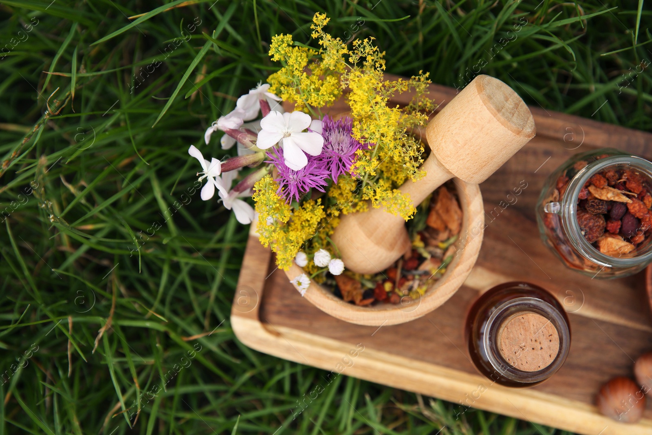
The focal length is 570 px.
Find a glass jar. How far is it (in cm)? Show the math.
Location: (517, 334)
Endpoints: (476, 300), (559, 368)
Size in pixels = sqrt((559 - 476)**2 + (368 - 300)**2) = 107 px
Actual size ~ 5.3 cm
Distance from the camera = focal length * actual size / size in pixels = 570 * 5.3 / 107 = 28.2 cm
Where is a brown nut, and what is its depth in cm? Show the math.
Location: (621, 400)
Endpoints: (600, 391), (643, 410)
Size in pixels = sqrt((643 - 600)**2 + (410 - 391)**2) = 47 px
Actual size ~ 2.7 cm
Distance from the camera = focal length * actual size / size in pixels = 570 * 2.7 / 47 = 32.7 cm
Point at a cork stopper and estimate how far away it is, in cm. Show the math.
Location: (528, 342)
Endpoints: (500, 329), (556, 355)
Size in pixels = sqrt((556 - 500)**2 + (355 - 329)**2) = 62 px
Actual size ~ 3.0 cm
Distance from the camera = focal length * actual size / size in pixels = 570 * 3.0 / 62 = 27.6 cm
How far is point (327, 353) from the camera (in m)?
0.324
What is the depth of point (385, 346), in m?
0.326
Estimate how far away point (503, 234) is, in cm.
32.5
